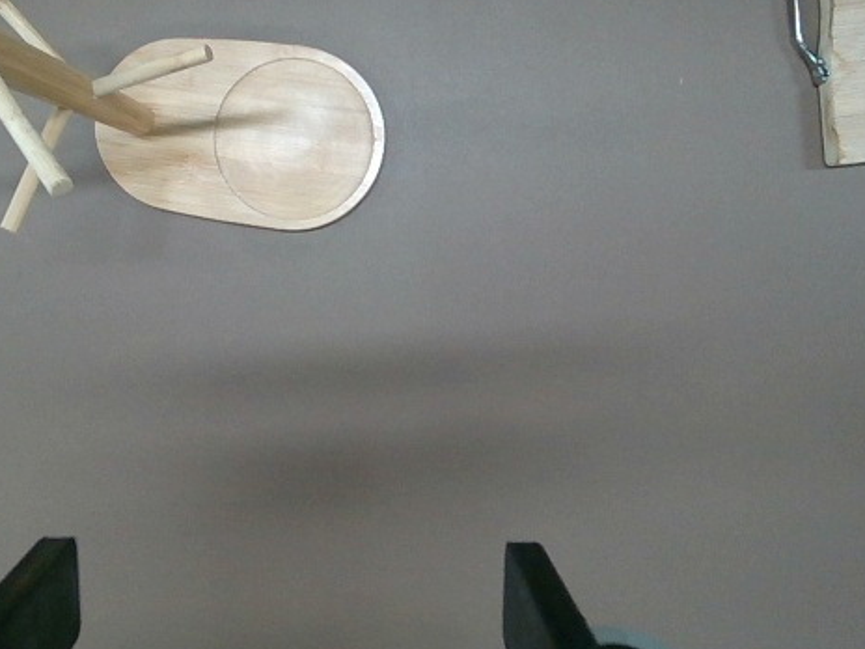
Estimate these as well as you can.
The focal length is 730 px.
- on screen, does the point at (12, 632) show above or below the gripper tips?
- Below
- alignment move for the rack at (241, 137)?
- 64 mm left and 137 mm up
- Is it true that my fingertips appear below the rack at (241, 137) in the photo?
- Yes
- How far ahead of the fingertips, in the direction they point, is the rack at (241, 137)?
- Approximately 390 mm
